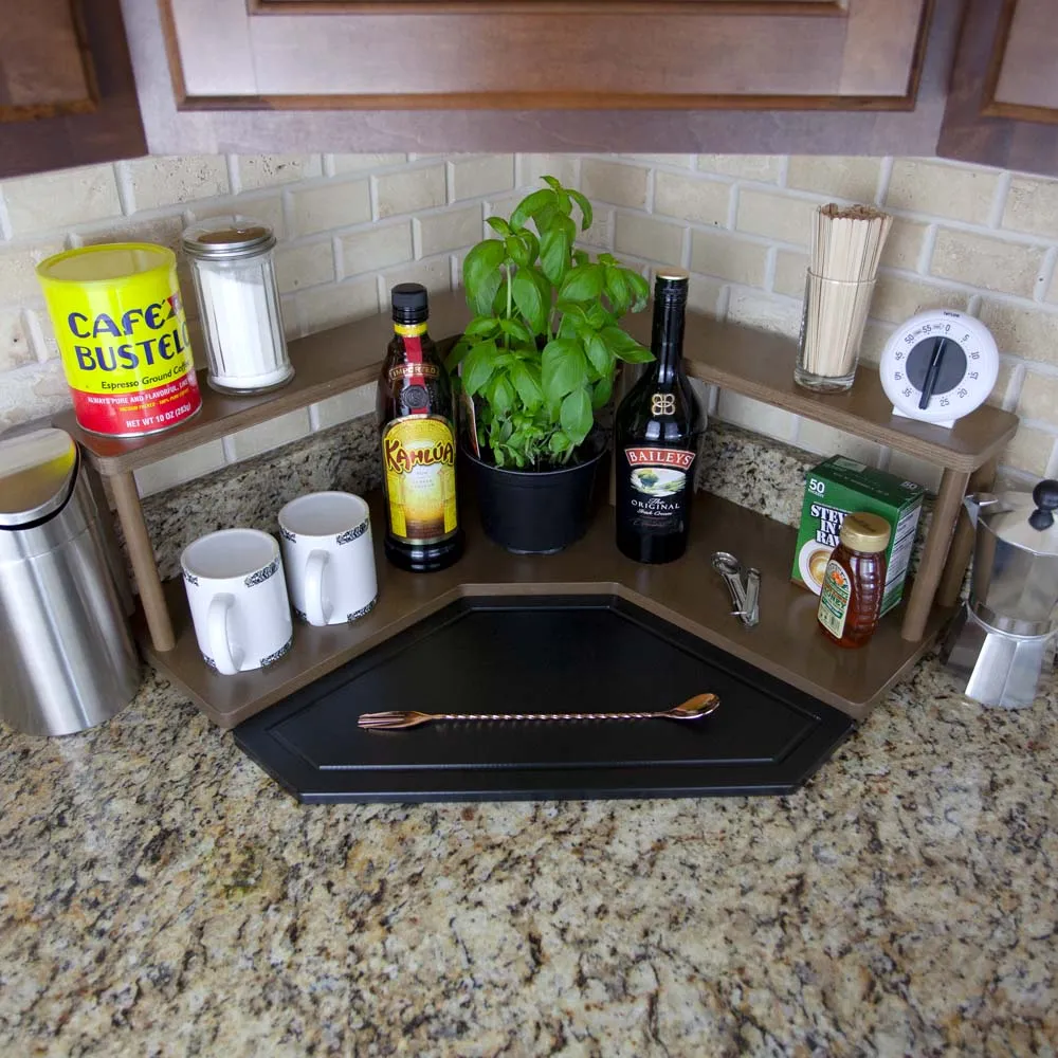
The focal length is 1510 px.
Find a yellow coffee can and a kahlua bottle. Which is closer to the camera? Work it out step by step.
Yellow coffee can: at (122, 338), depth ≈ 106.7 cm
Kahlua bottle: at (418, 441), depth ≈ 122.1 cm
Compare the depths: 106.7 < 122.1
Closer to the camera: yellow coffee can
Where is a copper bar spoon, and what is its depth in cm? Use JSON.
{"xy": [414, 716], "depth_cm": 115.1}
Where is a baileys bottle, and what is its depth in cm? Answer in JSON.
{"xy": [658, 438], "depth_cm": 123.8}
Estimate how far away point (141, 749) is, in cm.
114.1
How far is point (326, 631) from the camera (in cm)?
122.5
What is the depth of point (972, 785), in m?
1.114
